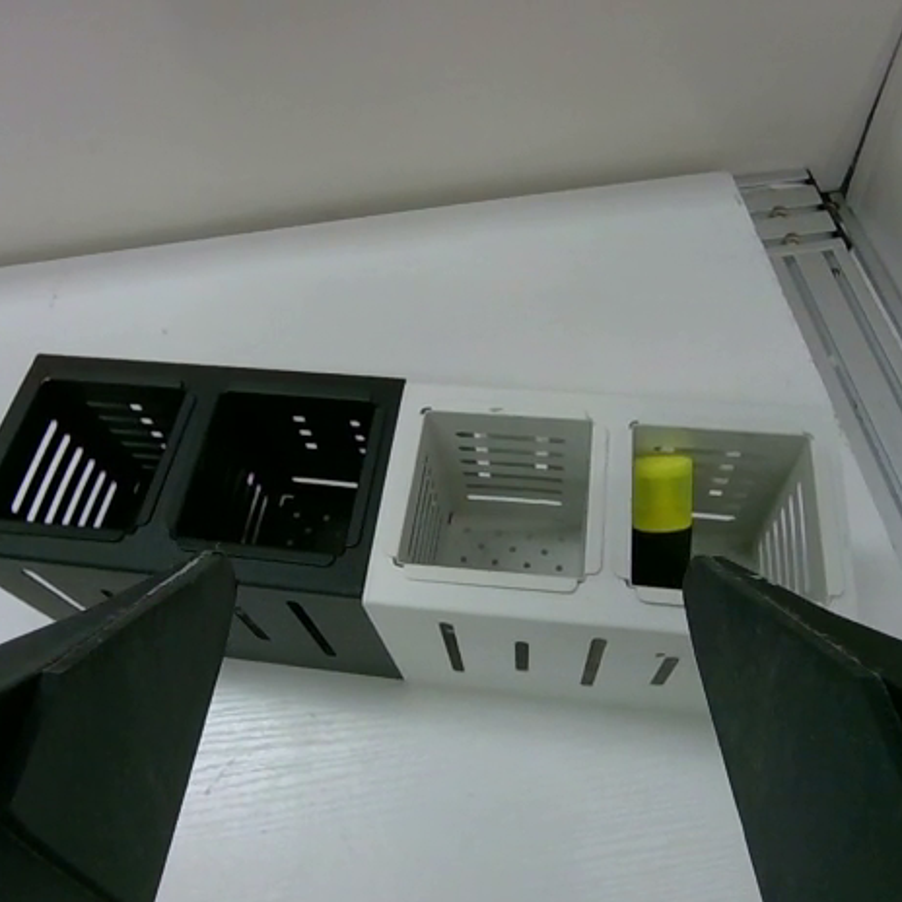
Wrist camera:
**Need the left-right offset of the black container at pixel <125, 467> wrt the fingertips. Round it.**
Left by 19 cm

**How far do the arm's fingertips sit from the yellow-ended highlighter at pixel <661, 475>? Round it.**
About 21 cm

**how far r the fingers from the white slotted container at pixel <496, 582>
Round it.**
About 15 cm

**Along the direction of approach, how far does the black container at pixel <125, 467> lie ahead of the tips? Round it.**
About 20 cm

